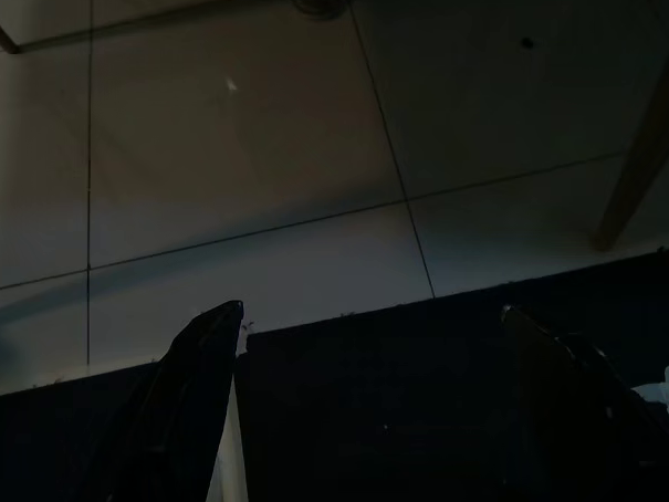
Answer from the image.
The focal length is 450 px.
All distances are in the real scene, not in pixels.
**Question:** Any idea how far point (532, 138) is from point (467, 94)? No need to be exact.
**Answer:** roughly 6 inches

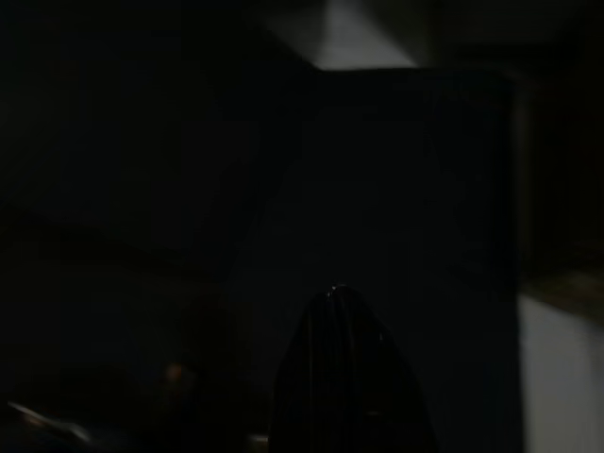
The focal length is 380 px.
**Question:** Any idea how far point (422, 32) is from point (353, 352)? No need to be exact.
**Answer:** roughly 36 inches

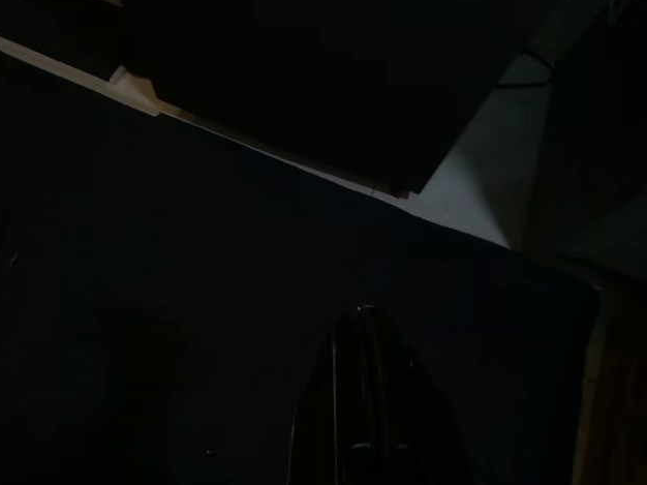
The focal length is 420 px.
**Question:** Any idea how far point (460, 266) is from point (274, 357)? No need to be exact.
**Answer:** roughly 15 inches

